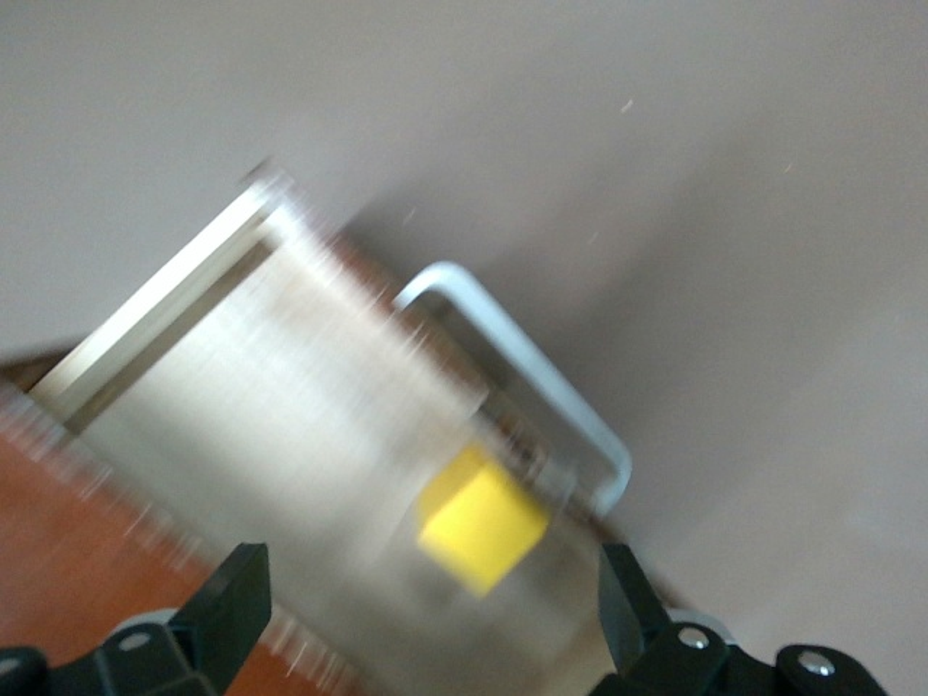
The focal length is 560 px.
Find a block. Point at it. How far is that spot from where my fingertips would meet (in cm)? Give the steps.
Where the fingertips would meet: pixel (433, 566), depth ≈ 16.4 cm
Block: pixel (480, 521), depth ≈ 28.8 cm
Forward = object depth − fingertip depth = 28.8 − 16.4 = 12.4 cm
Right of the fingertips ≈ 1.7 cm
Down from the fingertips ≈ 2.3 cm
Total distance = √(forward² + right² + down²) = √(12.4² + 1.7² + 2.3²) = 12.7 cm
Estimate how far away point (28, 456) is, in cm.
21.3
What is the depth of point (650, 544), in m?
0.49
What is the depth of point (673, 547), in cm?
49.5
